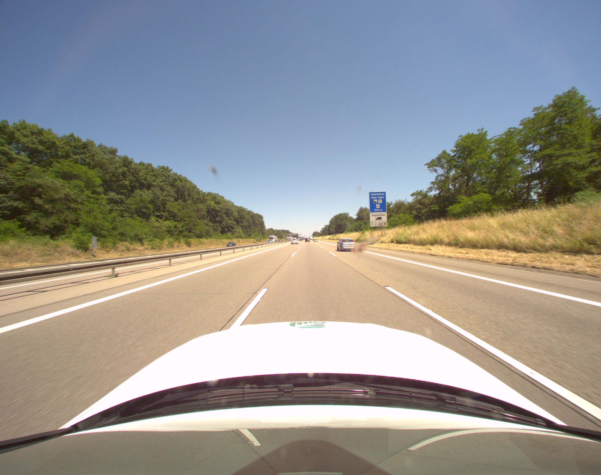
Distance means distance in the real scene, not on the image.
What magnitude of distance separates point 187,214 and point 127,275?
68156 millimetres

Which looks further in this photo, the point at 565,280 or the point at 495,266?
the point at 495,266

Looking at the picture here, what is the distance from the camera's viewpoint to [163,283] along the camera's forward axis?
26.4 feet

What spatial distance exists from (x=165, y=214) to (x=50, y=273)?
64.0m

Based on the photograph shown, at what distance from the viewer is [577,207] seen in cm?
1232

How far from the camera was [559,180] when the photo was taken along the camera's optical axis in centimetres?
2086

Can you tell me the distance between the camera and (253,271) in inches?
414

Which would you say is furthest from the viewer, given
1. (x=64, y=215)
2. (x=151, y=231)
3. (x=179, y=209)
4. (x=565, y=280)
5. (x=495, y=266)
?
(x=179, y=209)

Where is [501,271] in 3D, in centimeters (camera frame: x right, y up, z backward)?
(841, -147, -961)

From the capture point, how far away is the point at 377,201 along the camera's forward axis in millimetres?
38742

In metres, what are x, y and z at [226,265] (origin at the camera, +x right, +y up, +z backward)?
(-4.47, -1.69, -12.90)

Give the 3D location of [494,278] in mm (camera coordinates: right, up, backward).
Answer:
(6683, -1465, -7913)

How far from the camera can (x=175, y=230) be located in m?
65.6

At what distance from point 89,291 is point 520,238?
2005 cm

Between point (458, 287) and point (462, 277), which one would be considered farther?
point (462, 277)

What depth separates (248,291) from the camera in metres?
6.46

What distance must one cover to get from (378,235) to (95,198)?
51.5 m

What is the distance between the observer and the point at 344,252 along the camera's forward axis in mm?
22909

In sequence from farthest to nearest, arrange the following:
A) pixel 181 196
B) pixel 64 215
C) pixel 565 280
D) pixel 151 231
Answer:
1. pixel 181 196
2. pixel 151 231
3. pixel 64 215
4. pixel 565 280

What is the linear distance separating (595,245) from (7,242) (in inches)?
1784

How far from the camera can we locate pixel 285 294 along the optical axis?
6.17m

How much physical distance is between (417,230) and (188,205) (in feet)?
227

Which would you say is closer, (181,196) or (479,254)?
(479,254)
